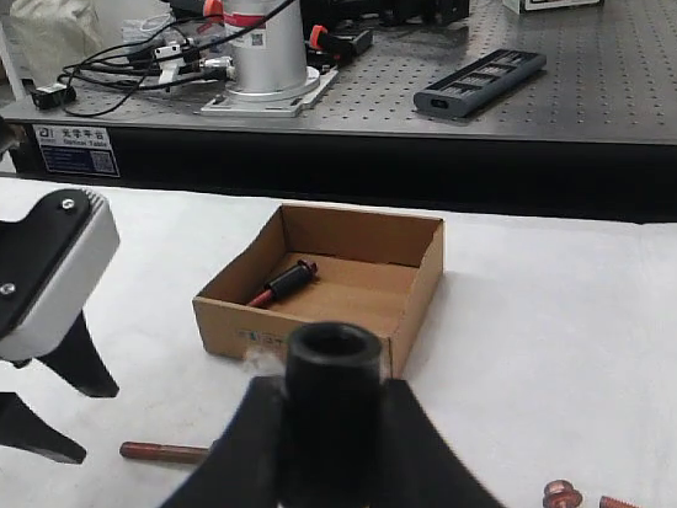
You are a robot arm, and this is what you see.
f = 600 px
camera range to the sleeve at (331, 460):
10.3cm
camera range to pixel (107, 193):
70.3cm
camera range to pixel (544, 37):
87.4cm
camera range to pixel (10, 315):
20.1cm
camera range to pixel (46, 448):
29.3cm
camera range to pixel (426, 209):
63.7cm
